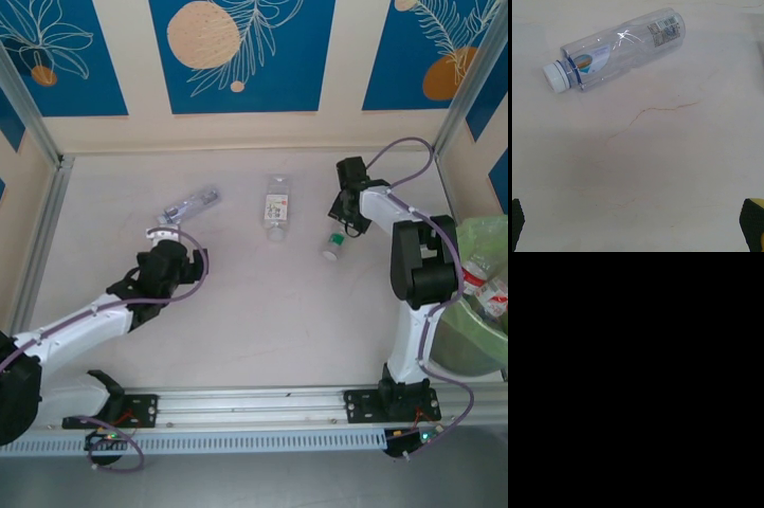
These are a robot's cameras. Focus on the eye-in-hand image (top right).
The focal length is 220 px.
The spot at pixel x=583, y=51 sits 0.238 m from the camera.
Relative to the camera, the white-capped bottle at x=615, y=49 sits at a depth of 0.248 m.
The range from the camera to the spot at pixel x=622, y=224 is 0.200 m.
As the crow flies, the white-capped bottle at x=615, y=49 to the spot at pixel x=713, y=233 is 0.212 m.
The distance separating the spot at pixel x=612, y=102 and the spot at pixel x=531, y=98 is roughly 0.096 m.
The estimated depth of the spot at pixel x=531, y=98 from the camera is 0.255 m.
